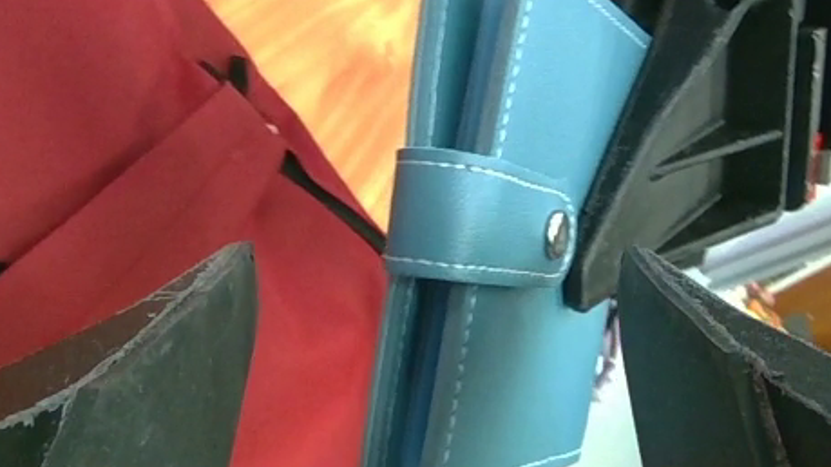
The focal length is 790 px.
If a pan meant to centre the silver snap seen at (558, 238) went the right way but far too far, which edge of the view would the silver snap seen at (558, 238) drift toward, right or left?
left
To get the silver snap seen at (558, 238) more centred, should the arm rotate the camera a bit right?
yes
